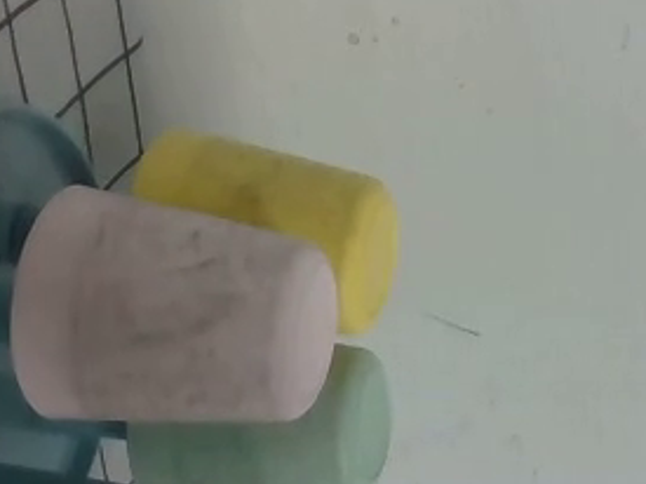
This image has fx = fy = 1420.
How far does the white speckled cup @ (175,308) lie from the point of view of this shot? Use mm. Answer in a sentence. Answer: The white speckled cup @ (175,308) is at a depth of 456 millimetres.
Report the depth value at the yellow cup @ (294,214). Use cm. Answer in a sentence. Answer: Measured from the camera, the yellow cup @ (294,214) is 52.9 centimetres away.
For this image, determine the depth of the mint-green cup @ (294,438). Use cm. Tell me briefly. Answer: The depth of the mint-green cup @ (294,438) is 52.9 centimetres.
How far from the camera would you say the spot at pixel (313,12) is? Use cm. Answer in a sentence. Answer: The estimated depth of the spot at pixel (313,12) from the camera is 65.6 centimetres.
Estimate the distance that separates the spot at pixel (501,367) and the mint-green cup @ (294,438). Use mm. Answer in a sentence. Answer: Taking depth into account, the spot at pixel (501,367) and the mint-green cup @ (294,438) are 214 millimetres apart.
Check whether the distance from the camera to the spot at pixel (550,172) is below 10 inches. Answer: No
